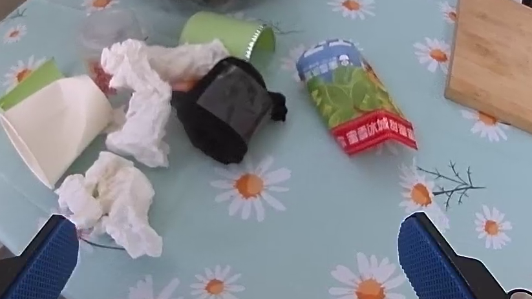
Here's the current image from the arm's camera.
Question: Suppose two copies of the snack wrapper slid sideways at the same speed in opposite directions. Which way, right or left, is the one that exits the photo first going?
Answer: right

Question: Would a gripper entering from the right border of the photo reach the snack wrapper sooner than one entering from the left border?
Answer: yes

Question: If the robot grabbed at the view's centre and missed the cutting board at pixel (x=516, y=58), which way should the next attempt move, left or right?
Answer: right

